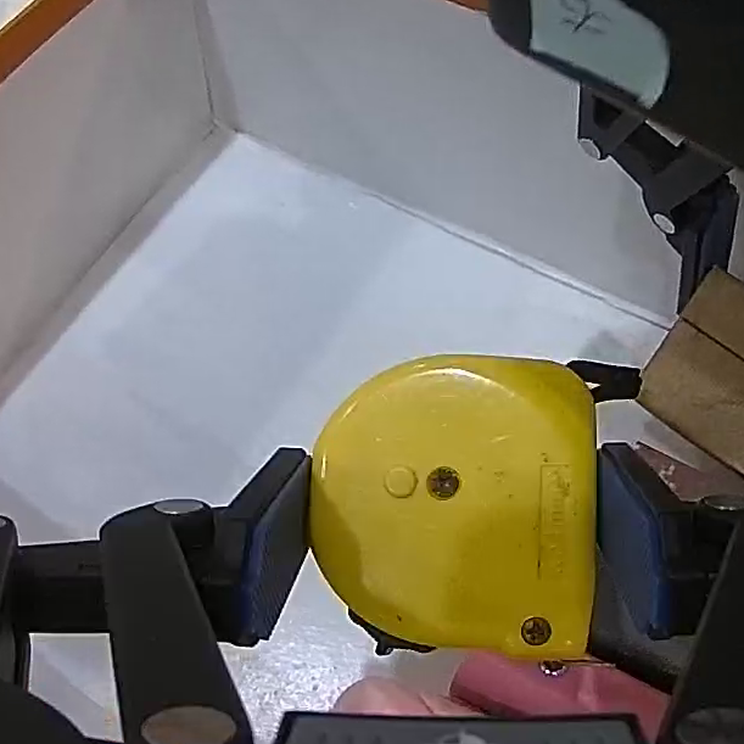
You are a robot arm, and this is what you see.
Question: Range to the yellow tape measure in centimetres?
Answer: About 12.3 centimeters.

Question: I'm about to grab the yellow tape measure. How wide is it in centimetres?
Answer: Probably around 4.1 centimeters.

